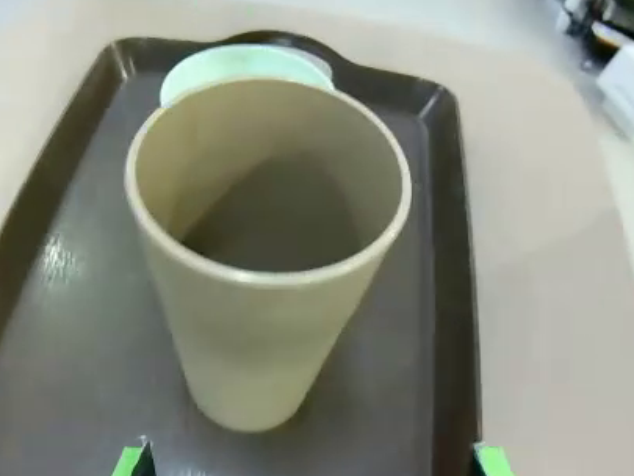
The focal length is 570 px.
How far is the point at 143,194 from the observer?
0.585ft

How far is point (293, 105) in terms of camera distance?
0.677 ft

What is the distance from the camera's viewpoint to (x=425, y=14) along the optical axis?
7.473 ft

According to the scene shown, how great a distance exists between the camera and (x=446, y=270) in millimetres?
347

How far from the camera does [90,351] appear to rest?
0.955 ft

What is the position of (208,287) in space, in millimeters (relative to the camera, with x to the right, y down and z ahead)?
(-29, 13, 152)

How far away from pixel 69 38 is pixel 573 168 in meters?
0.470

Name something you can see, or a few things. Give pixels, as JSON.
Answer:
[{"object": "brown cup", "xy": [265, 266]}]

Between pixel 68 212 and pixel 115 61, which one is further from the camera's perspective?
pixel 115 61

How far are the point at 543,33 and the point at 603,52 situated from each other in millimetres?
292

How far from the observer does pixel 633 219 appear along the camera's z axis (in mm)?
1724

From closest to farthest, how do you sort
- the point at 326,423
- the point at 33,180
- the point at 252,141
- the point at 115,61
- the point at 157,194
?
1. the point at 157,194
2. the point at 252,141
3. the point at 326,423
4. the point at 33,180
5. the point at 115,61

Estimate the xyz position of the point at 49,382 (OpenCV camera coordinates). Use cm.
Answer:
(-14.5, 7.6, 27.7)

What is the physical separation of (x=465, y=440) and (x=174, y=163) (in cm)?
19.6

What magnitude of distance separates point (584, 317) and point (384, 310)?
0.485 ft

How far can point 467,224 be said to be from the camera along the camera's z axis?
13.88 inches

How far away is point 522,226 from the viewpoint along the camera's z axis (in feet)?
1.320

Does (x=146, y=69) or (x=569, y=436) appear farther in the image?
(x=146, y=69)
